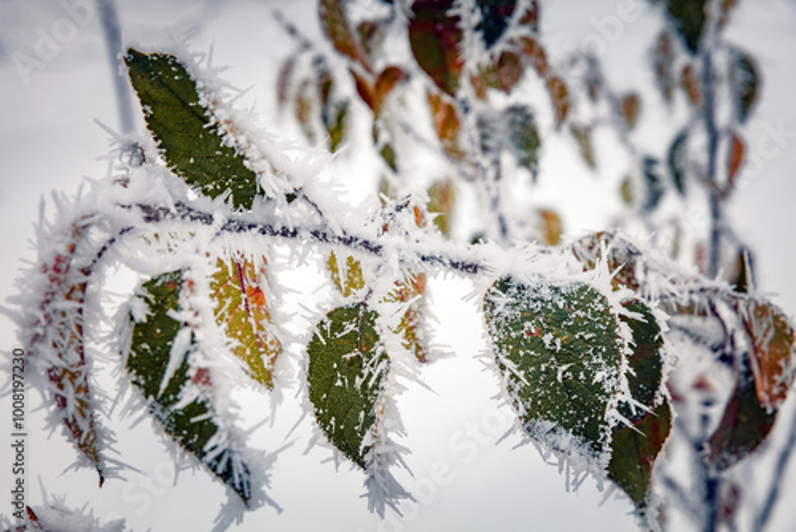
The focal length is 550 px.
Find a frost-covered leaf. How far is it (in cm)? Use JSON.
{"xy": [67, 344], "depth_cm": 11.3}
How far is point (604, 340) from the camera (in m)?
0.116
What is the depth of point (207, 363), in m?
0.102
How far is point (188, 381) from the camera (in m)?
0.105
